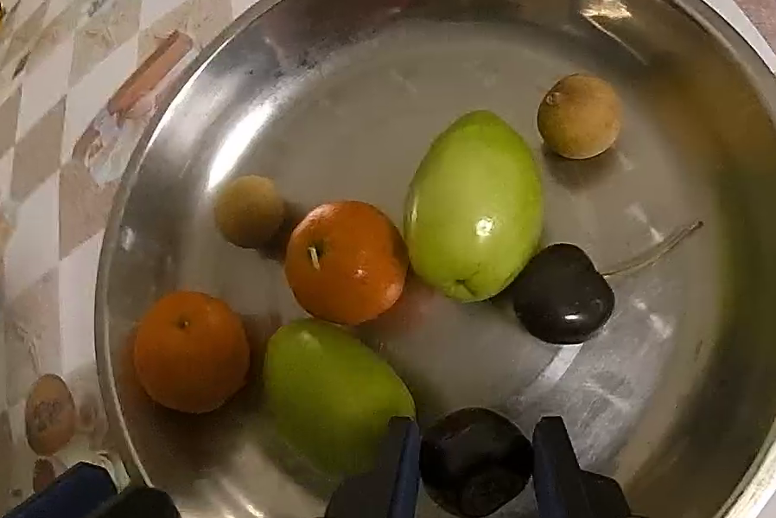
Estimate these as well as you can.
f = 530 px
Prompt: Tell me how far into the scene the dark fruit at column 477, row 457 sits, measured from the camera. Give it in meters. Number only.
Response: 0.116

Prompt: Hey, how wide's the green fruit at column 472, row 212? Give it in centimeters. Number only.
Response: 3.7

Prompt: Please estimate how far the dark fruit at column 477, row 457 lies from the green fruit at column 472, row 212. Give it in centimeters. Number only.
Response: 5.9

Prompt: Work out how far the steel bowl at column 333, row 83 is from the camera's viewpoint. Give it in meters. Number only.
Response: 0.189

